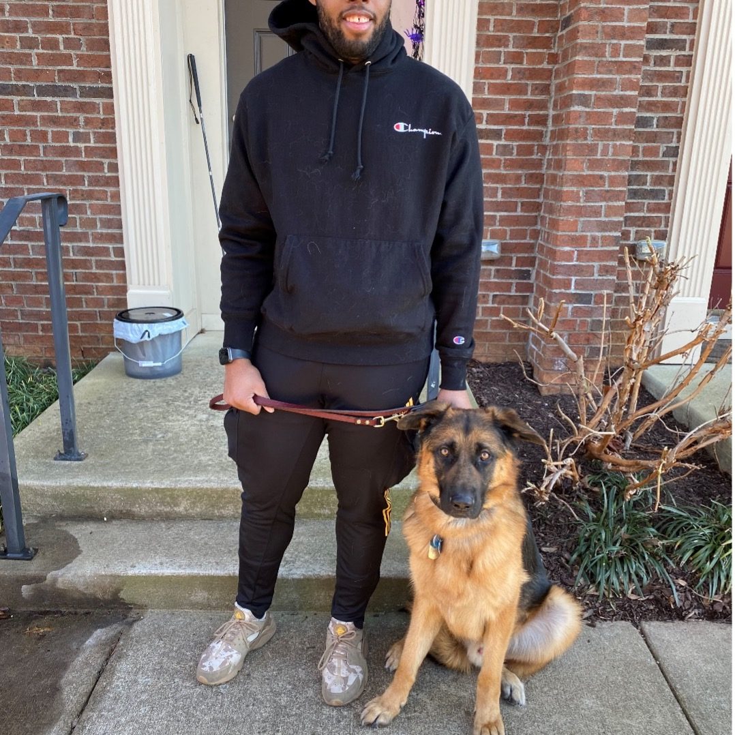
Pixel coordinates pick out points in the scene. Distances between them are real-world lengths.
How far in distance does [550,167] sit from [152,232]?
9.48 feet

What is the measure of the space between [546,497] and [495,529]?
96 centimetres

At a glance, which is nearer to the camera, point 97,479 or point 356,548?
point 356,548

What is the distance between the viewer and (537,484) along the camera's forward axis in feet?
11.0

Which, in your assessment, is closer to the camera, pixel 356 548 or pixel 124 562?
pixel 356 548

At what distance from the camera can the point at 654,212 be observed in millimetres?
4574

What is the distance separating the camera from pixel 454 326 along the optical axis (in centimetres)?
218

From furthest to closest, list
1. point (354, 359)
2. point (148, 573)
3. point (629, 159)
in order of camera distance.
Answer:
1. point (629, 159)
2. point (148, 573)
3. point (354, 359)

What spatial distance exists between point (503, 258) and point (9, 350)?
390cm

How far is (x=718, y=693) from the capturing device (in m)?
2.43

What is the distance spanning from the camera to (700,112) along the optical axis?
4312mm

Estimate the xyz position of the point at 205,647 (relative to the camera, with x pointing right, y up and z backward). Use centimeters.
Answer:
(-67, -116, -261)

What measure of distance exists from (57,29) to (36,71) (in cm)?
32

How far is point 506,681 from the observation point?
2.38m

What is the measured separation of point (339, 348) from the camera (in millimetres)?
2053

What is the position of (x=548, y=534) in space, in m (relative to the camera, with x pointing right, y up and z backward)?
(0.90, -0.83, -3.12)

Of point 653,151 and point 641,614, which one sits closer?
point 641,614

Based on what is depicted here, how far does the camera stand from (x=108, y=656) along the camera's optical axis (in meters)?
2.55

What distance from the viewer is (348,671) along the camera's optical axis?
2.38 meters

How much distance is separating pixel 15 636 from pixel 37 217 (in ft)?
10.5

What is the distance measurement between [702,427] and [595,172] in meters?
1.92

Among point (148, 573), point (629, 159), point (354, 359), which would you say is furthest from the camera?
point (629, 159)

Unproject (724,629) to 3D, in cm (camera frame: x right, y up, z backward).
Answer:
(156, -115, -276)
